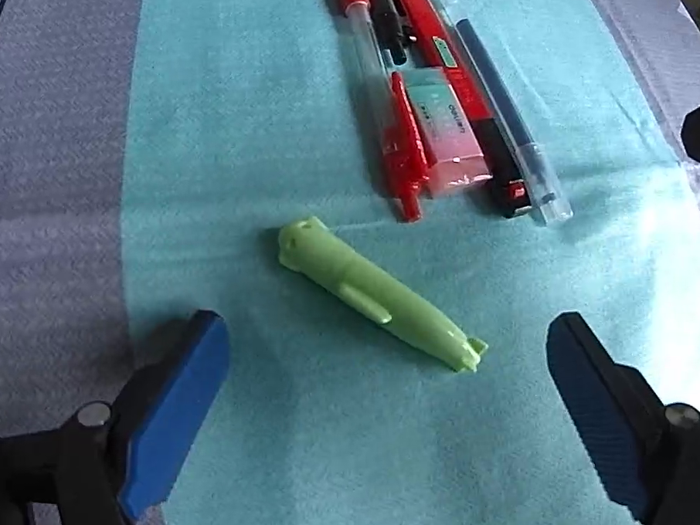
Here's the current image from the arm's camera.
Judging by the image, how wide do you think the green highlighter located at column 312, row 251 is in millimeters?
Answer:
about 13mm
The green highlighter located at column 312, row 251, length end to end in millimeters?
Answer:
about 67mm
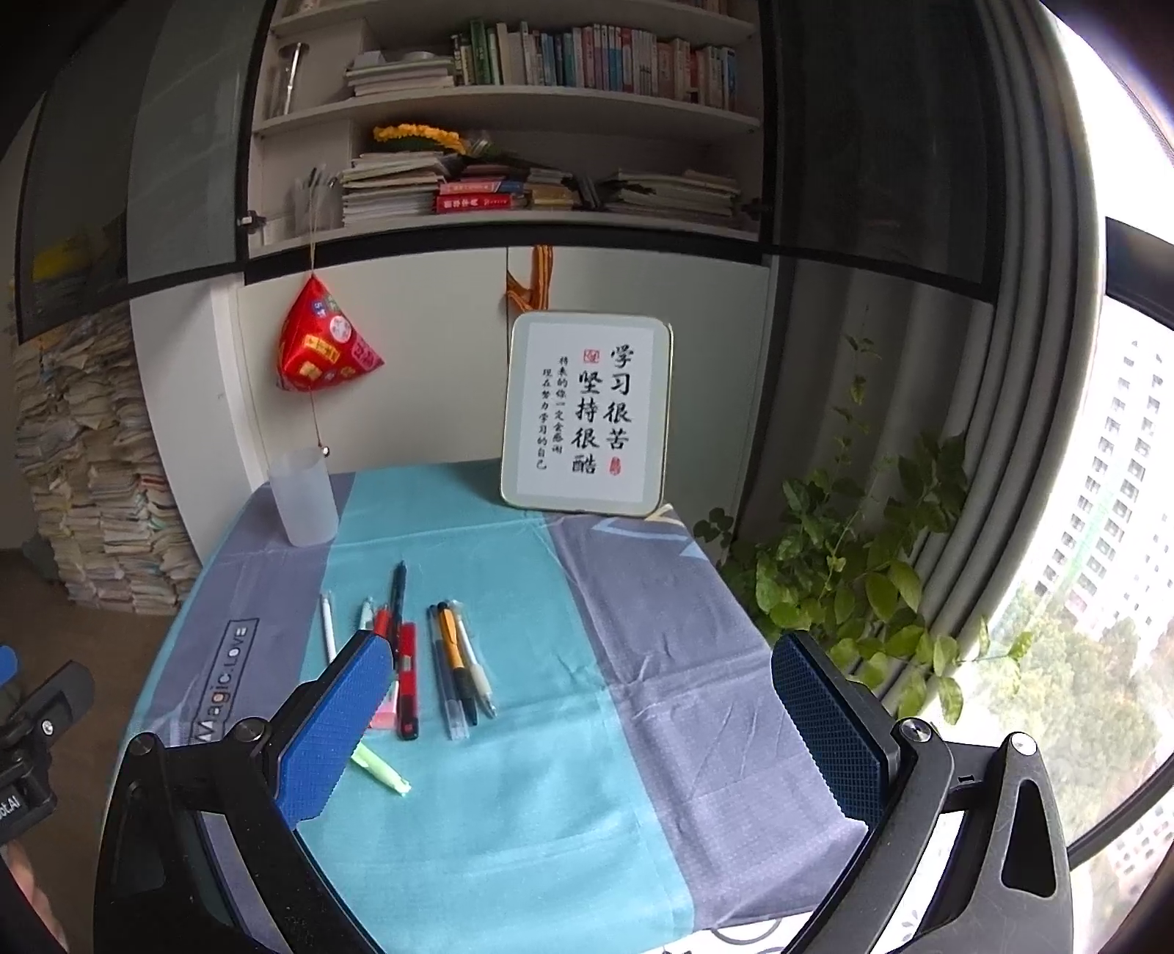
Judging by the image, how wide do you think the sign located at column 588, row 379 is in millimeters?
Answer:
about 188mm
